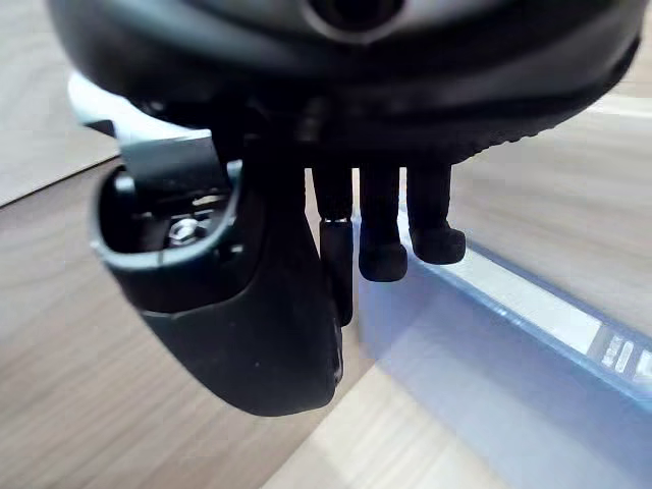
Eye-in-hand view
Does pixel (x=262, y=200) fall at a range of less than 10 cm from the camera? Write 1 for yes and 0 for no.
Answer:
1
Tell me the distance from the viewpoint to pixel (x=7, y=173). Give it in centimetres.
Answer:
~12.1 cm.
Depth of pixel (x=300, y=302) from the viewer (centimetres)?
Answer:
~6.4 cm.
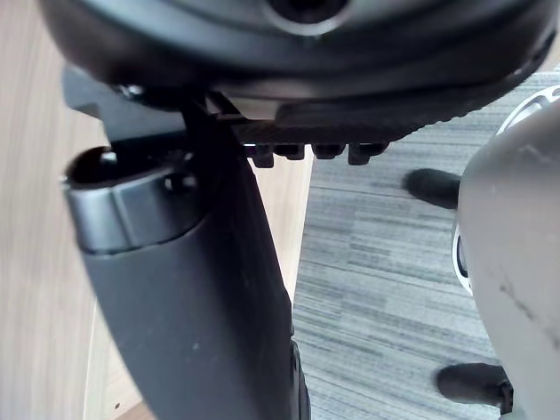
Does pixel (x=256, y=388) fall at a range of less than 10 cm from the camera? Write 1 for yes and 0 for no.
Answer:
1
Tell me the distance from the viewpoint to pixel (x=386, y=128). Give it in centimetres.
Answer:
~7.5 cm.
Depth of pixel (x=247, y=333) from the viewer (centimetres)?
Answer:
~6.0 cm.
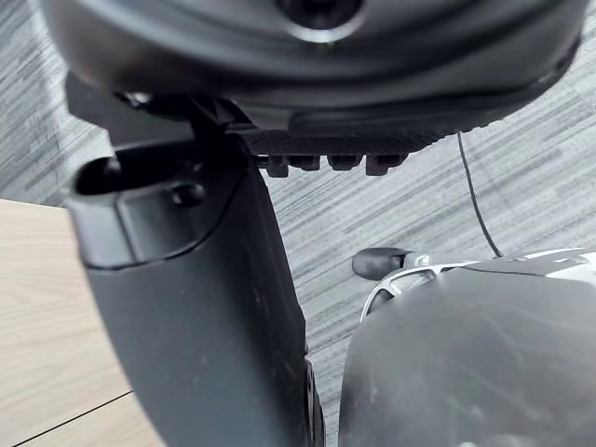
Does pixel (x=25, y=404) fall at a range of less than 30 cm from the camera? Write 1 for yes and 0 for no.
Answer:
0
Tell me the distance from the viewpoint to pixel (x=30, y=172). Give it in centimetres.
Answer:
~104.3 cm.
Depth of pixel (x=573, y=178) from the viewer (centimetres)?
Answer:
~49.5 cm.
